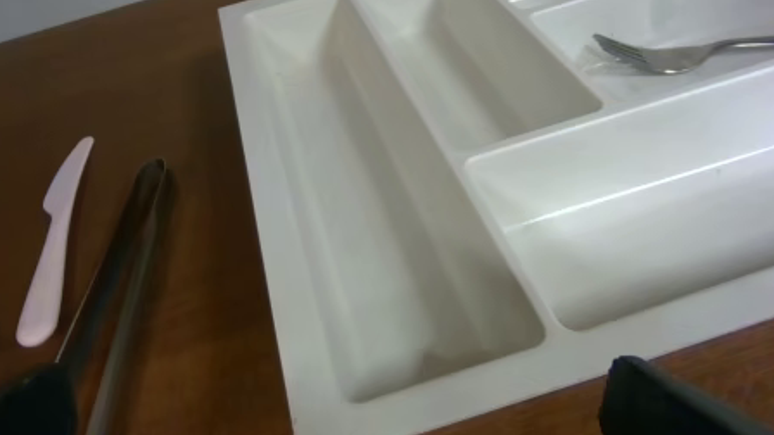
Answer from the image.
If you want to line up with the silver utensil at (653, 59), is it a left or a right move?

right

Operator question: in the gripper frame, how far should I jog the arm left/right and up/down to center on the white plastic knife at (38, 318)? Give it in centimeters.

left 15.9 centimeters / down 11.6 centimeters

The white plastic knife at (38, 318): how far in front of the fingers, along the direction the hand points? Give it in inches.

6.4 inches

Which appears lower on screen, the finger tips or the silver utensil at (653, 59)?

the finger tips

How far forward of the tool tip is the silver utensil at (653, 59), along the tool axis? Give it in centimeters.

28.4 centimeters

